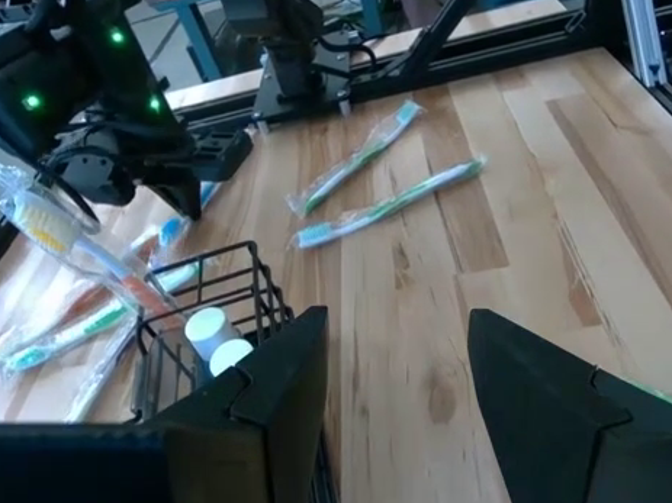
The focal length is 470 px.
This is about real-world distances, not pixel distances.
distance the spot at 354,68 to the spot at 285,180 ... 205 millimetres
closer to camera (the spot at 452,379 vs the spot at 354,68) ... the spot at 452,379
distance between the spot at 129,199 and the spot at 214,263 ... 93 millimetres
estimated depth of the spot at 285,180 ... 513 millimetres
